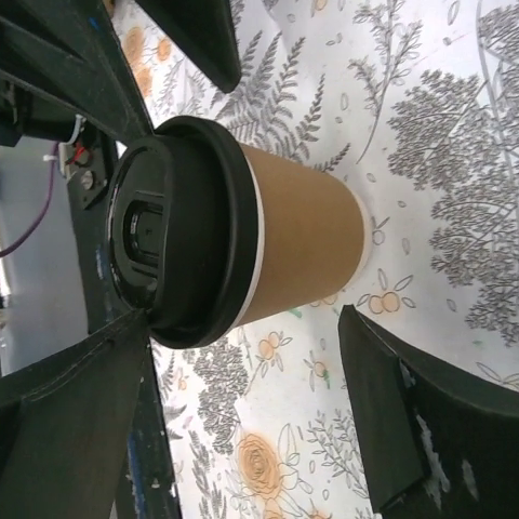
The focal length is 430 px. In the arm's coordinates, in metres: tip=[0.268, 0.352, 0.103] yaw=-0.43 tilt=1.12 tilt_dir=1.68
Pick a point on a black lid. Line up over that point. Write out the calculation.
Black lid: pixel (184, 237)
Where the gripper would land: (244, 318)
Offset right in the image: about 0.002 m
Offset up in the image: about 0.027 m
Image right, in the arm's axes = (cos(yaw), sin(yaw)) = (cos(-0.43), sin(-0.43)) = (0.909, -0.417)
Image up, in the arm's axes = (-sin(yaw), cos(yaw)) = (0.417, 0.909)
Move = offset right * image right + offset up * image up = 0.002 * (0.909, -0.417) + 0.027 * (0.417, 0.909) = (0.013, 0.024) m
Target = tip + move = (0.268, 0.352) + (0.013, 0.024) = (0.281, 0.376) m
Length of the move = sqrt(0.013^2 + 0.024^2) = 0.027 m
Lined up before moving (within 0.02 m)? 0.027 >= 0.02, so no
